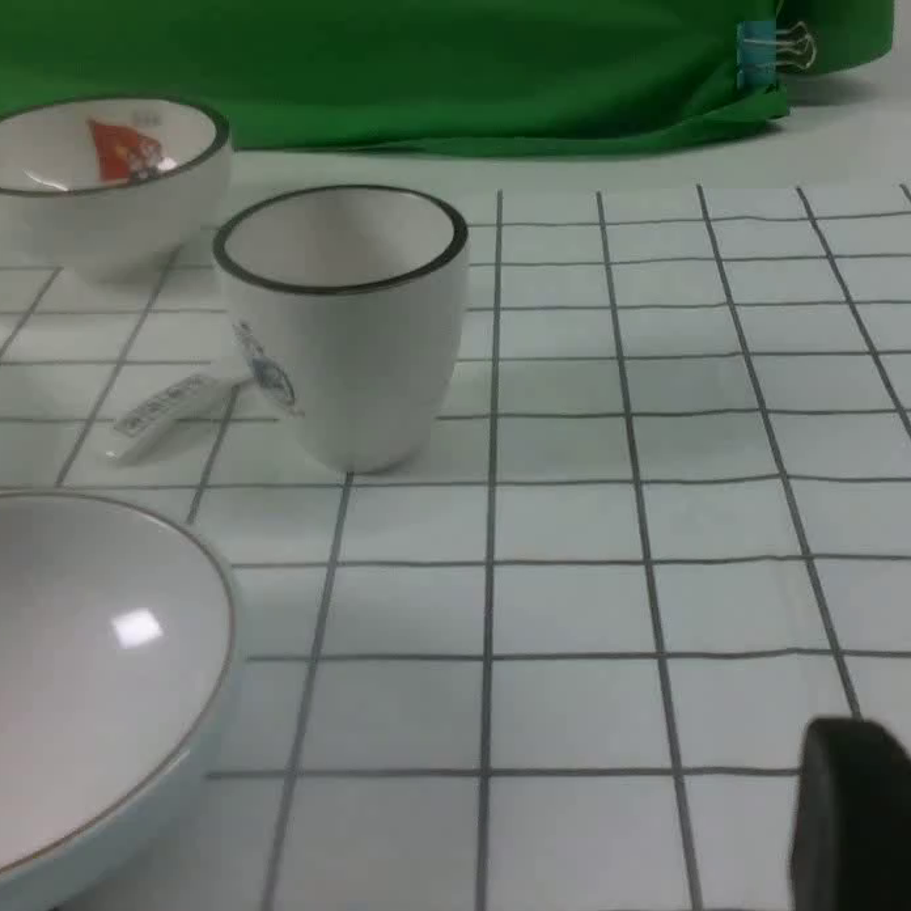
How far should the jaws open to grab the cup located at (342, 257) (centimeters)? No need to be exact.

Just about 7 cm.

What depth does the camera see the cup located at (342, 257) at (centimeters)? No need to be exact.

Around 41 cm.

